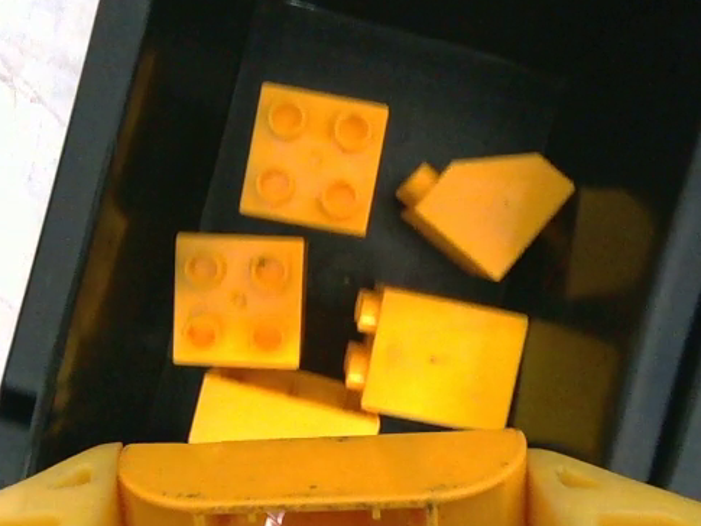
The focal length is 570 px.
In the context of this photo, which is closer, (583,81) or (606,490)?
(606,490)

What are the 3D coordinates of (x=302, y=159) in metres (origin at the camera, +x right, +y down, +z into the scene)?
(-0.012, -0.025, 0.138)

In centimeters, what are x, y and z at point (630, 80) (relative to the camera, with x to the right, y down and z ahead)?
(6.6, -4.3, 13.7)

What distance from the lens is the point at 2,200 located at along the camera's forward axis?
0.176m

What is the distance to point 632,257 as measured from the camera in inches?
4.54

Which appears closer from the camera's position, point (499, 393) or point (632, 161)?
point (632, 161)

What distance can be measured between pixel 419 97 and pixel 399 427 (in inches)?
3.96

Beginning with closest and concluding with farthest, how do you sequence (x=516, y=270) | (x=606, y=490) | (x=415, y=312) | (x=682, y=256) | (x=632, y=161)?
1. (x=606, y=490)
2. (x=682, y=256)
3. (x=632, y=161)
4. (x=415, y=312)
5. (x=516, y=270)

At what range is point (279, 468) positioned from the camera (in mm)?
73

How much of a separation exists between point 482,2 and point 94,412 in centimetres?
14.0

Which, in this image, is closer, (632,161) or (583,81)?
(632,161)

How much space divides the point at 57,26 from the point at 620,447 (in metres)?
0.192

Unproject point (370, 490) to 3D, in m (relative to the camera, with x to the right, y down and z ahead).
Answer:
(0.002, 0.028, 0.068)

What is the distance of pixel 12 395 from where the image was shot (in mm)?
101

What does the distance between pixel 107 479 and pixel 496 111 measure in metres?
0.149

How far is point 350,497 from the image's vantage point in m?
0.067

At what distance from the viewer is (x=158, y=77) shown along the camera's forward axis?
0.111 meters

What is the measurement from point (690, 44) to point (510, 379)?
0.278 feet

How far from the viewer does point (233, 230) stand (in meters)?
0.176

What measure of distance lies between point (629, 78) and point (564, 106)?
3.6cm

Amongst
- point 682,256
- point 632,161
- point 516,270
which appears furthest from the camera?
point 516,270

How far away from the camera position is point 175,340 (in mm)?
139

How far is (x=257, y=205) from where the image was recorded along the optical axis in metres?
0.138
